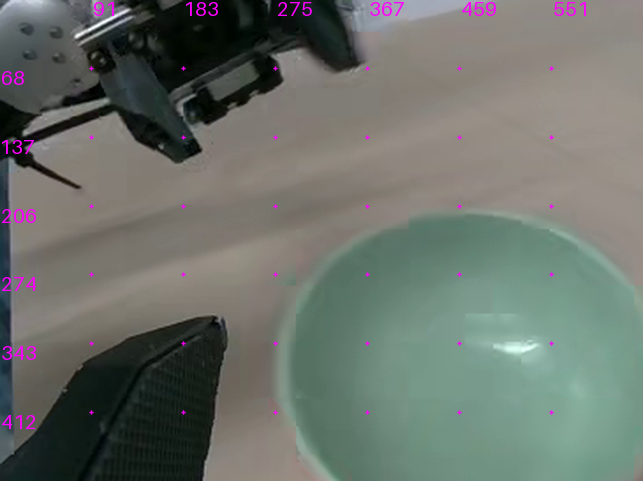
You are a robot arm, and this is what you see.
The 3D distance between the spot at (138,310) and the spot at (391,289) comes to 17.4 cm.
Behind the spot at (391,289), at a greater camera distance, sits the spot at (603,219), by 11.2 cm.
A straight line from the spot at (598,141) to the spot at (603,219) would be 10.5 cm long.
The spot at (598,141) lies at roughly 48.6 cm from the camera.
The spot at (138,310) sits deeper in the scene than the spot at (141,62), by 15.8 cm.
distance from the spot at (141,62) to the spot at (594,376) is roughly 20.5 cm
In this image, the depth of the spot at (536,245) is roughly 28.4 cm.
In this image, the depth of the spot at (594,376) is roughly 26.4 cm.
